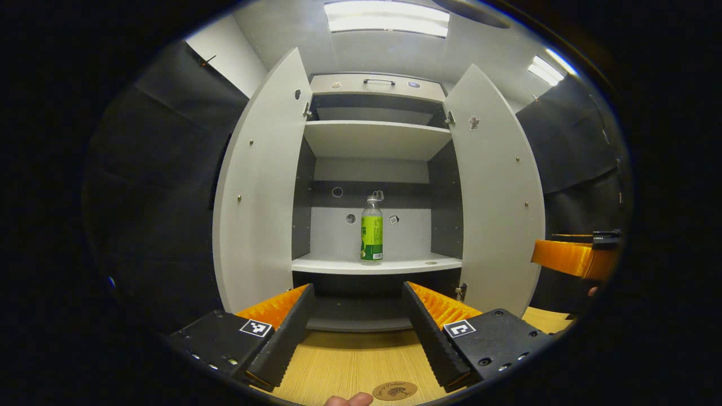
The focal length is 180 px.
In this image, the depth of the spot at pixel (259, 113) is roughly 0.203 m.
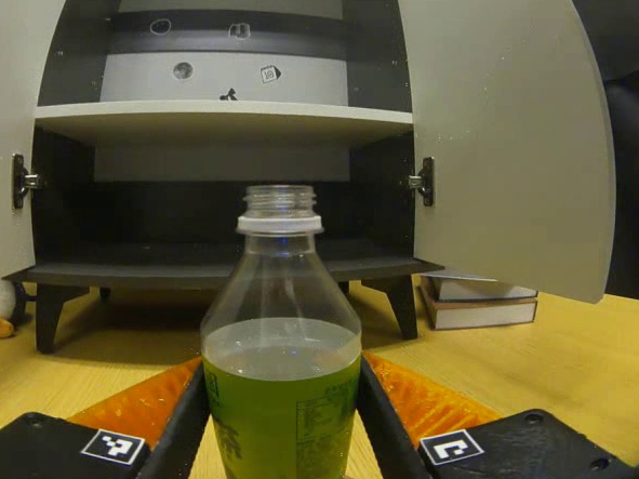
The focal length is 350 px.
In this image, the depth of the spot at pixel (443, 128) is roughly 0.344 m.
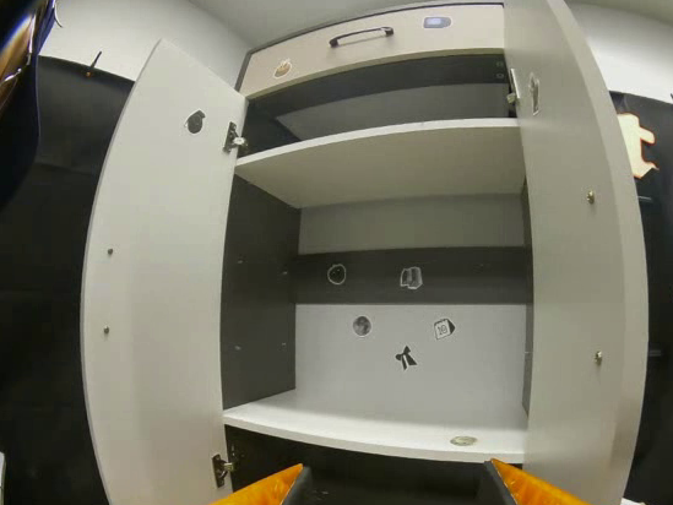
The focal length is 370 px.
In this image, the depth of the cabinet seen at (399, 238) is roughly 0.790 m.
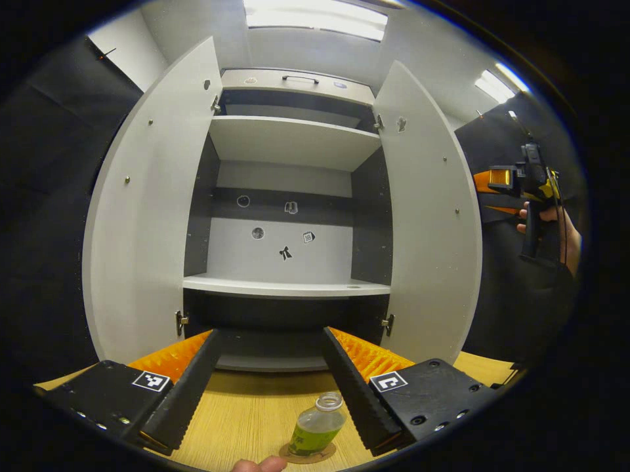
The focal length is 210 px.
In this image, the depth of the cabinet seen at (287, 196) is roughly 0.665 m.
